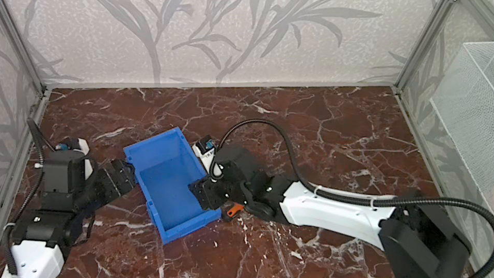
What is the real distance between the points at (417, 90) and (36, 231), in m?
1.16
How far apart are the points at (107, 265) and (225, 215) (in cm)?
29.6
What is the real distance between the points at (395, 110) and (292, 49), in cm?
37.1
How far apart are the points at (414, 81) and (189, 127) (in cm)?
74.0
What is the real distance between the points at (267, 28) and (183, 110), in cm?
35.3
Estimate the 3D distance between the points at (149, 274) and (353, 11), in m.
0.88
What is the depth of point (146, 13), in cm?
107.3
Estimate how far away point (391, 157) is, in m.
1.07
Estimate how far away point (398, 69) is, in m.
1.24
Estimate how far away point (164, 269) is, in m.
0.87
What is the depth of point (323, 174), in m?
1.03
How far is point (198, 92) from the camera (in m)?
1.23
